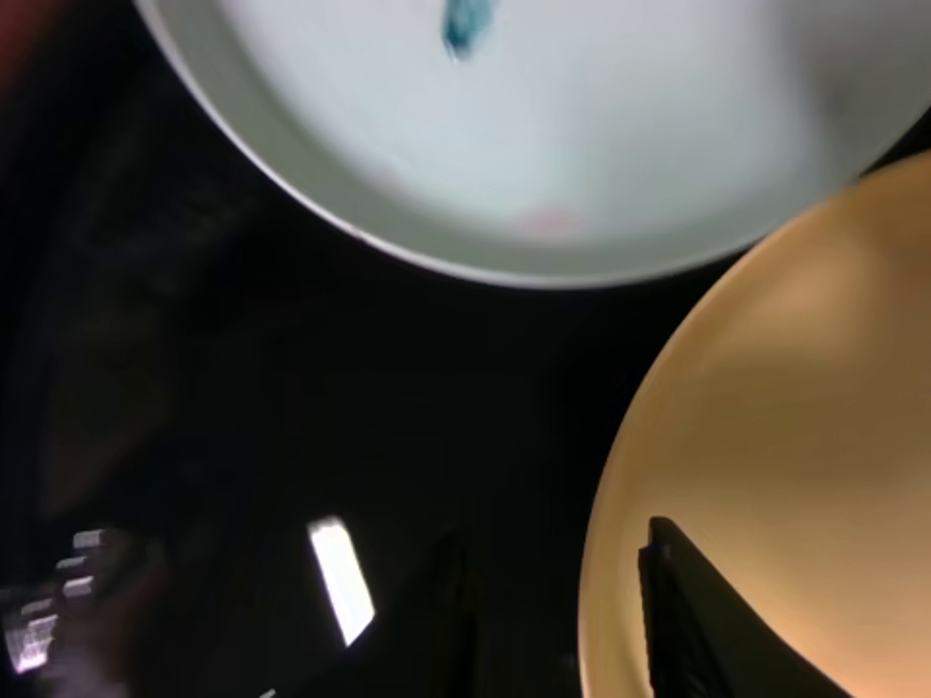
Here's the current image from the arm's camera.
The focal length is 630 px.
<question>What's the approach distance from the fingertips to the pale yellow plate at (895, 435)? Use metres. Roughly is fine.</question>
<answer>I'd say 0.04 metres.</answer>
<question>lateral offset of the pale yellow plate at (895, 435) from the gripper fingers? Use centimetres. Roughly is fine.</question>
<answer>Approximately 8 centimetres right.</answer>
